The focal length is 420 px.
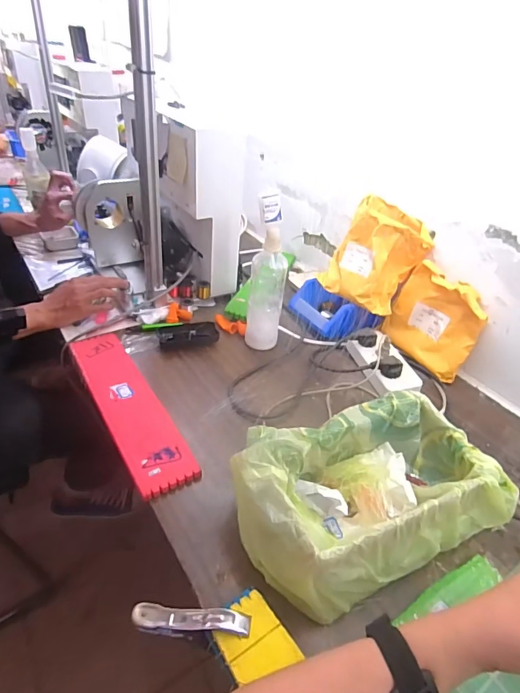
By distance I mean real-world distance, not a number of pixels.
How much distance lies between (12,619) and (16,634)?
0.103 feet

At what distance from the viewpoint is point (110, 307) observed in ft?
2.617

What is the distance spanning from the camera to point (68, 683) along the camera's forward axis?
941mm

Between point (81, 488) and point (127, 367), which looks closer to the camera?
point (127, 367)

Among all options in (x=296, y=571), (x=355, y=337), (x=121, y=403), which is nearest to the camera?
(x=296, y=571)

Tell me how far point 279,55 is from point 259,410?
2.767ft

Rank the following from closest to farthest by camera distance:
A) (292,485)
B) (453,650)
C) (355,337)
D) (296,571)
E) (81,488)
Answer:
(453,650) < (296,571) < (292,485) < (355,337) < (81,488)

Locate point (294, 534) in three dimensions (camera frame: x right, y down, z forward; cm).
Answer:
(3.4, 18.2, 41.0)

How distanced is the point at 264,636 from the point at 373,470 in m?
0.213

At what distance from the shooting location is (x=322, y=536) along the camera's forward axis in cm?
45.7

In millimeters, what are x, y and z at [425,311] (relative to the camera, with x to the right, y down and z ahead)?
(299, -64, 763)

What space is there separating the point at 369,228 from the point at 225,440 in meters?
0.455

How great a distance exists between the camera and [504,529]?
0.534 meters

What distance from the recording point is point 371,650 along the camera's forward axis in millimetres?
331

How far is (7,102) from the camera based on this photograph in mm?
1906

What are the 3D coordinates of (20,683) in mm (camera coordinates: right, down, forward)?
(-514, 724, 908)

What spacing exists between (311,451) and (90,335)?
479mm

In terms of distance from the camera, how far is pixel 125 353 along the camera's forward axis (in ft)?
2.389

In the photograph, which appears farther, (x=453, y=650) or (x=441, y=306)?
(x=441, y=306)

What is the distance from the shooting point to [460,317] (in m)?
0.713

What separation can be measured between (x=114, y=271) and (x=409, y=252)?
0.610 metres

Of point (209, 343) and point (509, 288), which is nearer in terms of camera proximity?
point (509, 288)

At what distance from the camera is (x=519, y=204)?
24.94 inches
